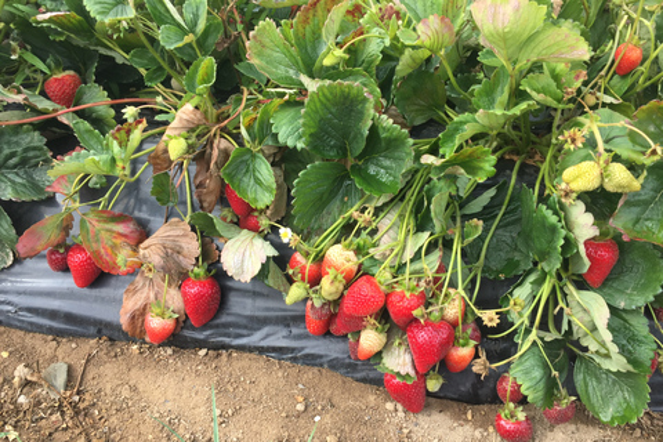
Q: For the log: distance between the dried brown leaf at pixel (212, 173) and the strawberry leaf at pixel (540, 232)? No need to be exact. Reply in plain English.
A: I'd say 28 centimeters.
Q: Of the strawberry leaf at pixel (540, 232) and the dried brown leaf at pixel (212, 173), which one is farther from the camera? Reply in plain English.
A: The dried brown leaf is further away.
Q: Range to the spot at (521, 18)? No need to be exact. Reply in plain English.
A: It's roughly 41 centimeters from the lens.
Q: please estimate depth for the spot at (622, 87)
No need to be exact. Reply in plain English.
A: Roughly 52 centimeters from the viewpoint.
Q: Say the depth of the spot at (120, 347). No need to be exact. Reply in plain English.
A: The spot at (120, 347) sits about 63 centimeters away.
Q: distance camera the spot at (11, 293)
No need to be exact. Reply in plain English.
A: I'd say 67 centimeters.
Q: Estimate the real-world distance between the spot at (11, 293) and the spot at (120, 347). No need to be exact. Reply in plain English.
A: 14 centimeters or so.
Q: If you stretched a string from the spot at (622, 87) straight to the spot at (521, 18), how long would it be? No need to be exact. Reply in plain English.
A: Approximately 16 centimeters.
